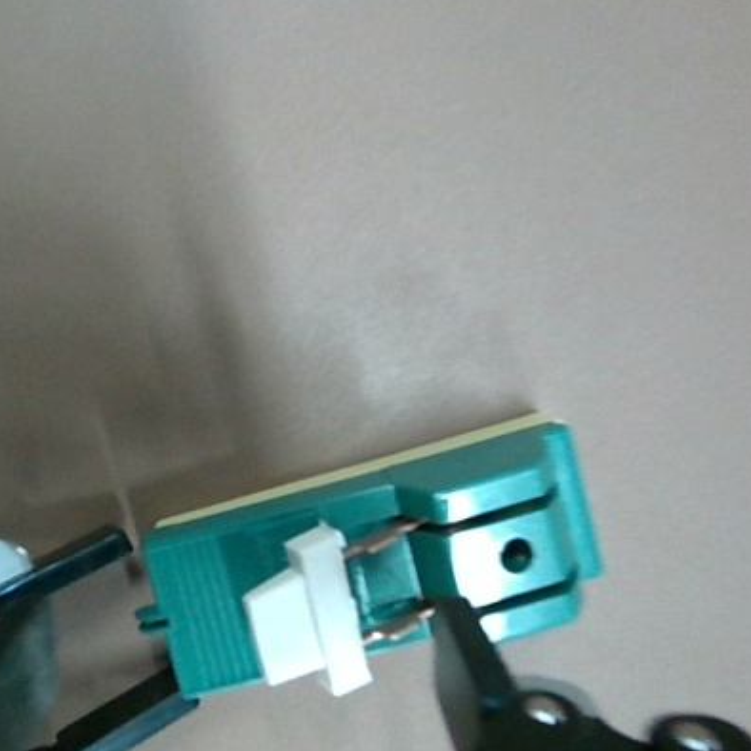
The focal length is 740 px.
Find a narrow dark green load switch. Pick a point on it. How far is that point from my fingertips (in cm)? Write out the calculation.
Where the fingertips would meet: at (244, 629), depth: about 16.4 cm
Narrow dark green load switch: at (311, 576), depth: about 17.0 cm
Forward = object depth - fingertip depth = 17.0 - 16.4 = 0.6 cm
Right of the fingertips: about 1.5 cm
Down from the fingertips: about -1.0 cm
Distance = sqrt(forward^2 + right^2 + down^2) = sqrt(0.6^2 + 1.5^2 + (-1.0)^2) = 1.9 cm
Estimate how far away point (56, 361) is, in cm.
21.4
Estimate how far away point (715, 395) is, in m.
0.224
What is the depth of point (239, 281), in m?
0.215
